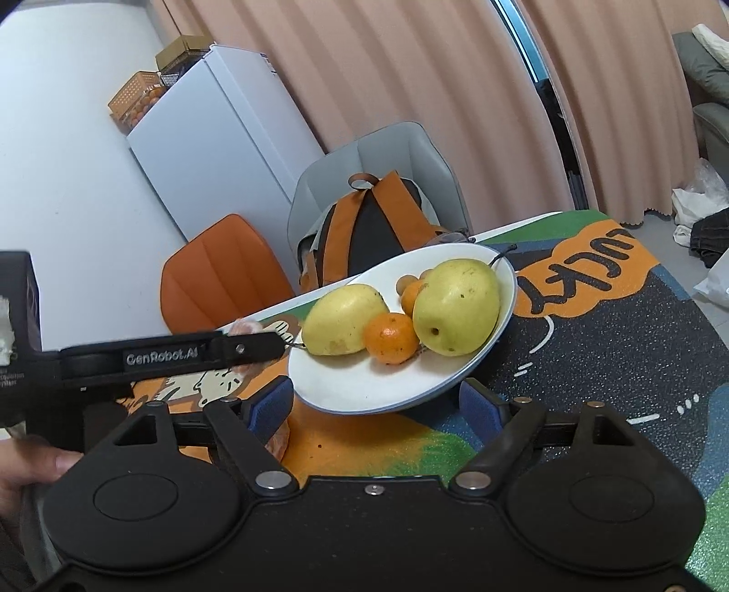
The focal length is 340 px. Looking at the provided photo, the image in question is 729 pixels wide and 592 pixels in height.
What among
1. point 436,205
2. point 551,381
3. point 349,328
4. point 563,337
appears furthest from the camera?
point 436,205

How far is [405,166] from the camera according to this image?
2.371 ft

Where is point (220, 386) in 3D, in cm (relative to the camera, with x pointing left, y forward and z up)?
(20.6, 41.2, -11.4)

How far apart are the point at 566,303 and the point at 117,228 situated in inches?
50.63

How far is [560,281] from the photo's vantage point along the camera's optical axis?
268 millimetres

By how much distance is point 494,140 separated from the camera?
1245 mm

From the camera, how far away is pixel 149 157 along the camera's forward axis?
3.299 feet

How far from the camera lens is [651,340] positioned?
0.171m

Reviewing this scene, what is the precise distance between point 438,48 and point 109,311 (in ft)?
5.041

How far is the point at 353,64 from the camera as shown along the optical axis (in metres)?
1.164

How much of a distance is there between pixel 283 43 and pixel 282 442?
1.537 m

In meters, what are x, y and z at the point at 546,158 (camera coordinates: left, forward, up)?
(-0.734, 1.230, 0.608)

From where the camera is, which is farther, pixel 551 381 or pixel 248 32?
pixel 248 32

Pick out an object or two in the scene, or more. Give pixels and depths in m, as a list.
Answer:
- white fridge (214, 136): 0.959 m

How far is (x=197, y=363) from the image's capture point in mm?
142

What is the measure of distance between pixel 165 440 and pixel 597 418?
0.374 ft

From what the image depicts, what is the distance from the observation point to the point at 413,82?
1.176 metres

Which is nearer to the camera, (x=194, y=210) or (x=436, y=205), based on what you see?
(x=436, y=205)
